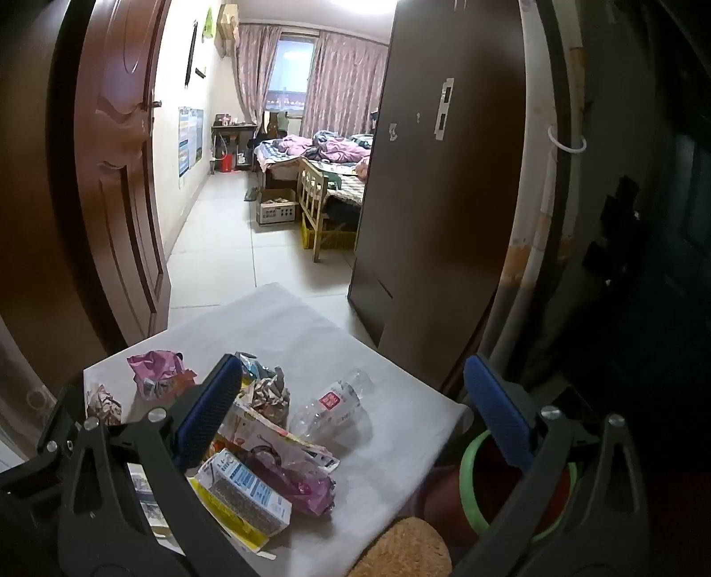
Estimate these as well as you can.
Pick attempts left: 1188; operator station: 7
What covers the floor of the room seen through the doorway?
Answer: Pale, glossy tiles
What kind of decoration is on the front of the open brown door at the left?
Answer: Recessed, molded panels
What's the spatial distance between the surface at [358, 183] and the dark wardrobe located at [440, 200] (centimeters)? Round it. Leave out the unit.
Answer: 153
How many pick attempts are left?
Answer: 1188 pick attempts
Which lies at the greater depth: the dark wardrobe located at [440, 200] or the bottle located at [333, 404]?
Answer: dark wardrobe
How do the table located at [276, 320] and the surface at [199, 145] compare, which is closer to the camera?
Answer: table located at [276, 320]
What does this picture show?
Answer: A two-jawed gripper is held over a white-covered surface scattered with crumpled wrappers, packaging and a clear plastic bottle, with a bedroom visible through an open doorway.
